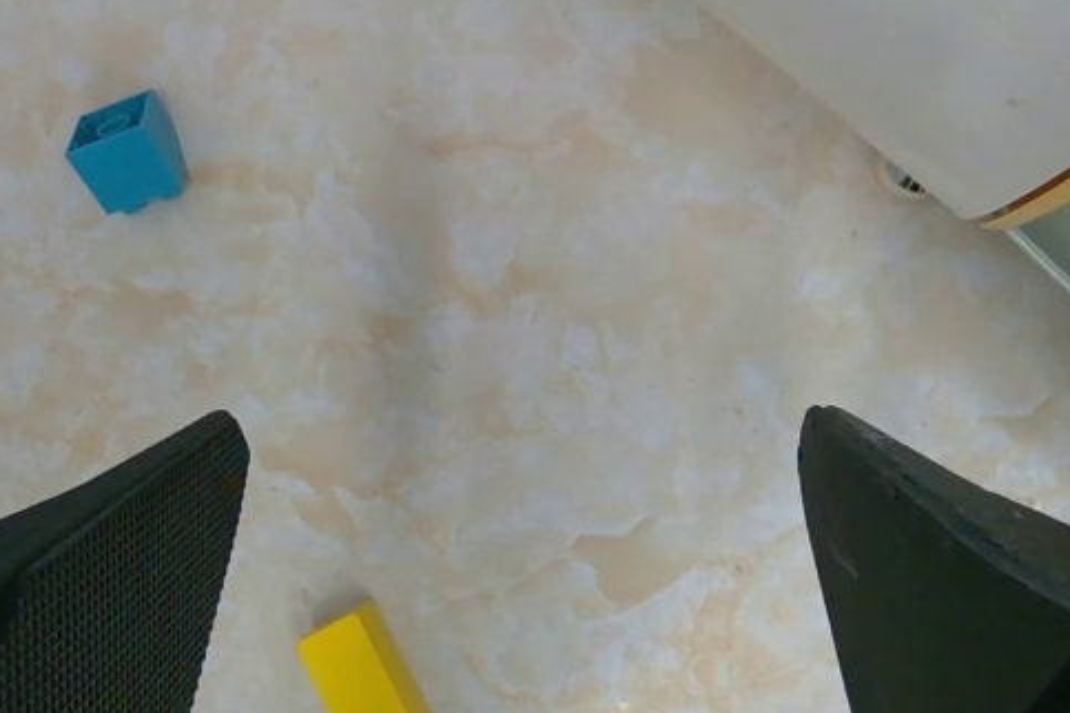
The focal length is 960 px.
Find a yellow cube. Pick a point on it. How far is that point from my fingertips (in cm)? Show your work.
Where the fingertips would meet: at (520, 432), depth ≈ 14.9 cm
Yellow cube: at (351, 656), depth ≈ 32.7 cm
Forward = object depth - fingertip depth = 32.7 - 14.9 = 17.8 cm
Right of the fingertips ≈ -5.8 cm
Down from the fingertips ≈ 10.0 cm
Distance = √(forward² + right² + down²) = √(17.8² + (-5.8)² + 10.0²) = 21.2 cm
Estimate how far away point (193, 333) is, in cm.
36.8
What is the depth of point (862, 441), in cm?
12.5
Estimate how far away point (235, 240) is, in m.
0.370
